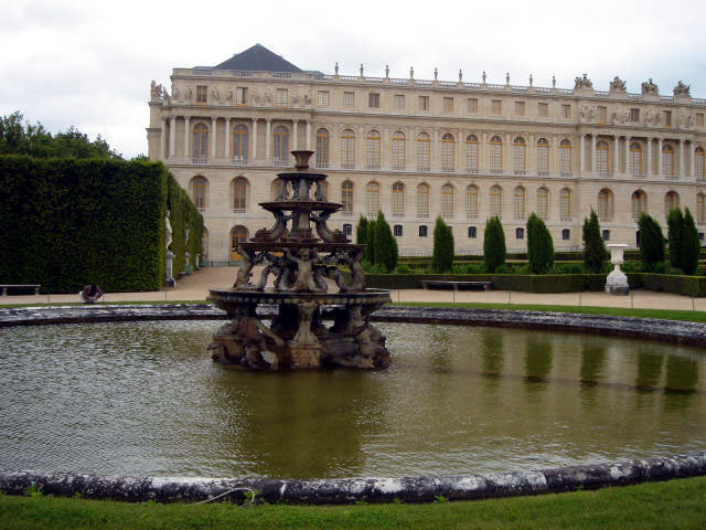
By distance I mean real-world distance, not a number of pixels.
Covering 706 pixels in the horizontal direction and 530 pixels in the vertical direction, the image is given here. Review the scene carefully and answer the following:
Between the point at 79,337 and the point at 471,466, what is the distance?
9.87 m

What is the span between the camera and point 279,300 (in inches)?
390

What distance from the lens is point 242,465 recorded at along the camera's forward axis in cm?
508

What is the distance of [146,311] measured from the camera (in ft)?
51.8

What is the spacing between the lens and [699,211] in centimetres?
6166

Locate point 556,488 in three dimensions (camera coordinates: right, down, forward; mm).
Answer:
(1476, 1620, 4266)

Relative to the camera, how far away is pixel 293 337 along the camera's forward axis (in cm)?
1022

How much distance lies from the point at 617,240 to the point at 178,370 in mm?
57867

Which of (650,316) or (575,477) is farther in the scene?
(650,316)

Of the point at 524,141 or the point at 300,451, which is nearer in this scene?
the point at 300,451

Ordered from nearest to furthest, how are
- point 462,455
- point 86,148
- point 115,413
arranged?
1. point 462,455
2. point 115,413
3. point 86,148

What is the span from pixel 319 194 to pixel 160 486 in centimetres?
786

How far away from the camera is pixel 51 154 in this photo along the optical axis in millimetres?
42688

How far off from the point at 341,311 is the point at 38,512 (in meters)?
7.81

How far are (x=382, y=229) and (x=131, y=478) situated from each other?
2821cm

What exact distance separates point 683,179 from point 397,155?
29.7 m

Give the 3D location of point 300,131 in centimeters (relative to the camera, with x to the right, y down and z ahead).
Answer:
(-483, -1226, 5425)

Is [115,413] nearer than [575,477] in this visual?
No

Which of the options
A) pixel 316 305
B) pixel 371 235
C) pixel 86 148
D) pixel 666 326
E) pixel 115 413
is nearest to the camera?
pixel 115 413

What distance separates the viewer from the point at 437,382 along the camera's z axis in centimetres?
865

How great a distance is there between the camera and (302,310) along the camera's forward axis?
32.3ft

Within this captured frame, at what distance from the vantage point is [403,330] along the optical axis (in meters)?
14.7

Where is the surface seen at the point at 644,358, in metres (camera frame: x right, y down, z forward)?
(5.37, 1.71, 10.82)
